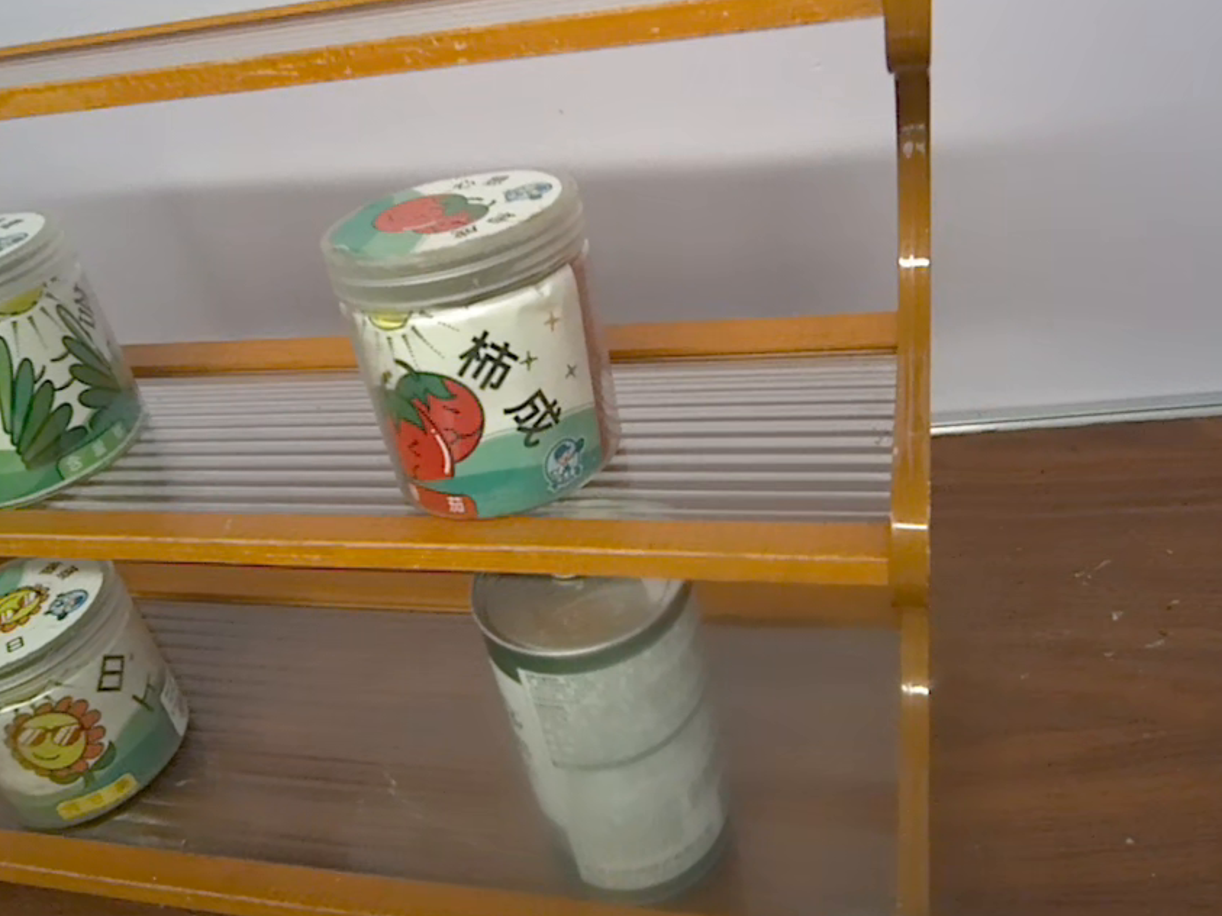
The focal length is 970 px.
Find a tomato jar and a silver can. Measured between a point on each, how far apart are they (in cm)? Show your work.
Tomato jar: at (460, 284), depth: about 28.8 cm
Silver can: at (595, 647), depth: about 30.7 cm
Gap across the image: about 11.1 cm
Depth gap = 30.7 - 28.8 = 1.9 cm
Total distance = sqrt(gap across the image^2 + depth gap^2) = sqrt(11.1^2 + 1.9^2) = 11.3 cm
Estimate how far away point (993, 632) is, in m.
0.475
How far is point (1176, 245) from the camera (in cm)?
54.8
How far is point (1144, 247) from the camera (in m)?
0.549
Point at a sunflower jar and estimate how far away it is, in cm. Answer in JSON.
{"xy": [34, 658], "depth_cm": 39.8}
